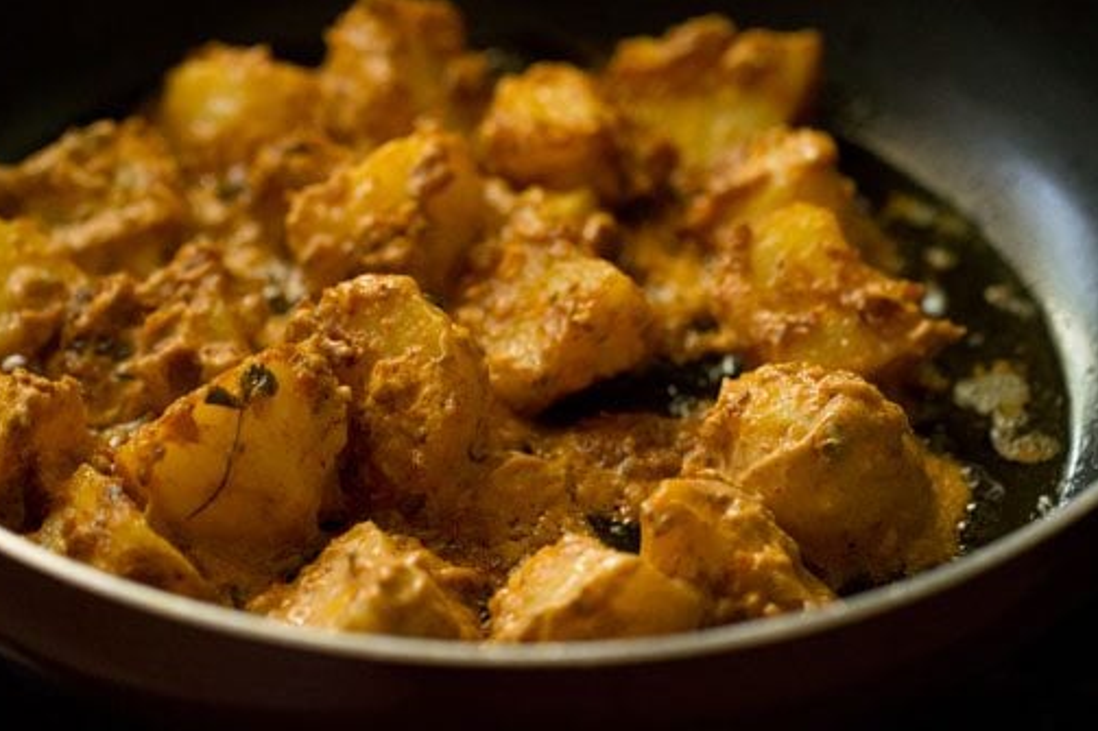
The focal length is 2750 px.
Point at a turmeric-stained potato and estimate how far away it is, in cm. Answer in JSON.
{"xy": [834, 472], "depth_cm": 41.4}
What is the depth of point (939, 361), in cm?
46.8
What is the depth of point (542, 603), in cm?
38.5
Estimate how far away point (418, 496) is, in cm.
42.4
